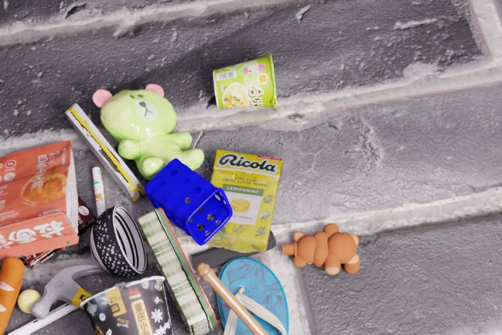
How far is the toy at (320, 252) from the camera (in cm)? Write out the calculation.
Edge pixels: (281, 246), (358, 246)
Physical size ≈ 13.0 cm
Apparent size = 358 - 281 = 77 px
Focal length ≈ 710 px
Depth = focal length · physical size / apparent size = 710 · 13.0 / 77 = 119.9 cm
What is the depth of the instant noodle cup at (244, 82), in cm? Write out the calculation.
Edge pixels: (213, 82), (275, 82)
Physical size ≈ 11.2 cm
Apparent size = 275 - 213 = 62 px
Depth = focal length · physical size / apparent size = 710 · 11.2 / 62 = 128.3 cm
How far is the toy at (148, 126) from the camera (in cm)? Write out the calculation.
Edge pixels: (96, 90), (152, 177)
Physical size ≈ 18.3 cm
Apparent size = √((152 - 96)² + (177 - 90)²) = 103 px
Depth = focal length · physical size / apparent size = 710 · 18.3 / 103 = 126.1 cm
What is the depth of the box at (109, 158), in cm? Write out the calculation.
Edge pixels: (69, 107), (140, 197)
Physical size ≈ 20.4 cm
Apparent size = √((140 - 69)² + (197 - 107)²) = 115 px
Depth = focal length · physical size / apparent size = 710 · 20.4 / 115 = 125.9 cm
